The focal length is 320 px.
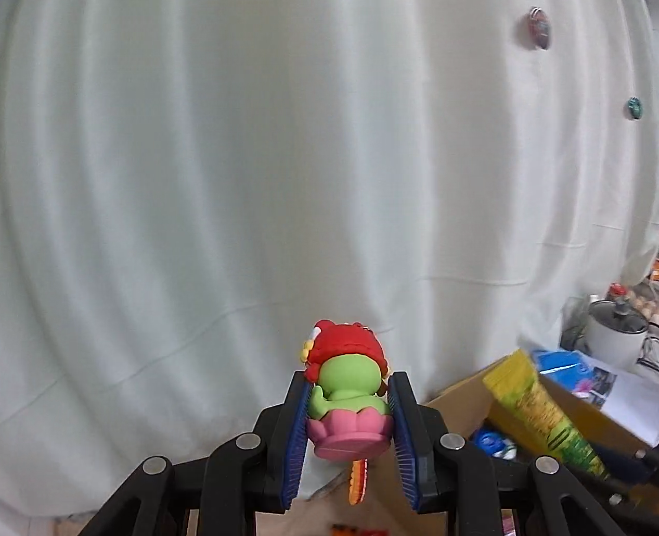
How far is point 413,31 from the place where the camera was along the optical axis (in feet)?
0.85

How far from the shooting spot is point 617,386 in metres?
0.43

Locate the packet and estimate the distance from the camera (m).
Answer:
(537,412), 0.154 m

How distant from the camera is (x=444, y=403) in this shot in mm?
362

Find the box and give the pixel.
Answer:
(464, 401)

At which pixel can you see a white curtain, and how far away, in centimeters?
[293, 167], 26.2 centimeters

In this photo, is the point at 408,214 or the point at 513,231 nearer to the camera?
the point at 408,214

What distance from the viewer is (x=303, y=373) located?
114mm

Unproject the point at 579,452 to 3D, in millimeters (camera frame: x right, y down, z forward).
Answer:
(154, 111, 127)

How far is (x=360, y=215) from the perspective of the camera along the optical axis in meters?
0.27

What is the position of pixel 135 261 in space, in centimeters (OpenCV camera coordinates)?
(-17.1, -0.9, 24.5)

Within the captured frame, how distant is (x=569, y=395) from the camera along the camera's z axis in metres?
0.31

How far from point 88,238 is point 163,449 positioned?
25.2 centimetres

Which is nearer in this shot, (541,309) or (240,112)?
(240,112)

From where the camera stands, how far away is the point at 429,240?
352 mm

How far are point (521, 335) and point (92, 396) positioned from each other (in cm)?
68.8

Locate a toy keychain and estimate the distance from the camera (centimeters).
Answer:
(347, 404), 9.8 centimeters

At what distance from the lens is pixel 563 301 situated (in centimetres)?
55.0

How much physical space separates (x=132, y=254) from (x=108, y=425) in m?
0.19

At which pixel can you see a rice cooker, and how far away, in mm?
(615, 334), 469 mm

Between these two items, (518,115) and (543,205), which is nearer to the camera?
(518,115)

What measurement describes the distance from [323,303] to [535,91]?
0.36m
